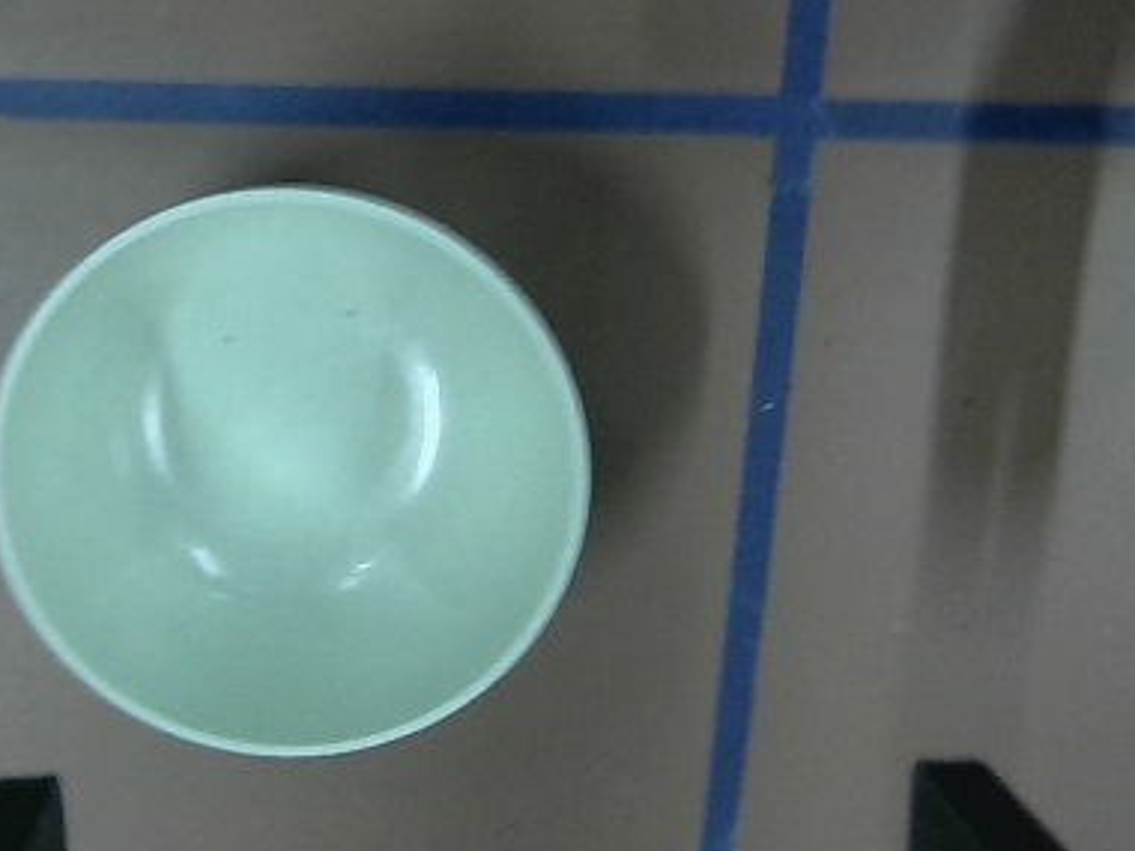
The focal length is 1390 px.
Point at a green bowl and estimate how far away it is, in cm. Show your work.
Position in the image: (288, 440)
Opposite edges: (285, 189), (285, 753)
Size in the image = 753 − 189 = 564 px
Physical size ≈ 13.4 cm
Depth = focal length × physical size / size in the image = 1390 × 13.4 / 564 = 33.0 cm
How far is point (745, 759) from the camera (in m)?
0.380
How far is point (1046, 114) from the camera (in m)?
0.334
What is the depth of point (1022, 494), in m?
0.358
